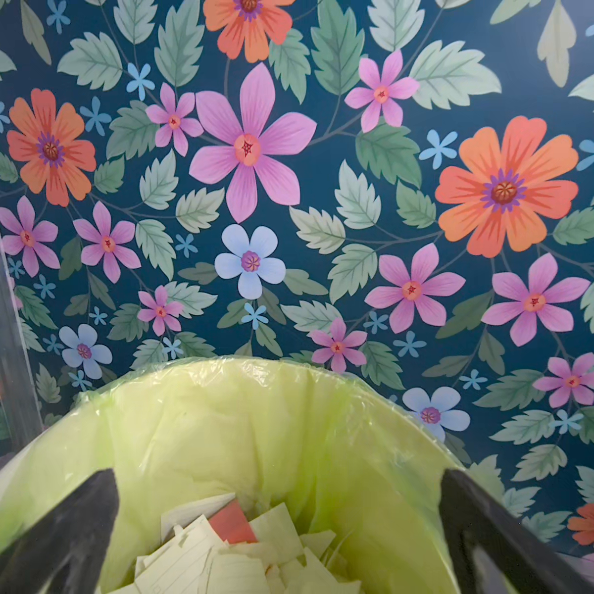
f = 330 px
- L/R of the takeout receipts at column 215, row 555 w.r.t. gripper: left
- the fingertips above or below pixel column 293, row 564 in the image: above
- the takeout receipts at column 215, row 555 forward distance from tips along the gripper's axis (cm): 9.2
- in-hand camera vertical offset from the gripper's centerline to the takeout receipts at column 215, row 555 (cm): down 20.9
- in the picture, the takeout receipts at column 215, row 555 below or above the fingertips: below
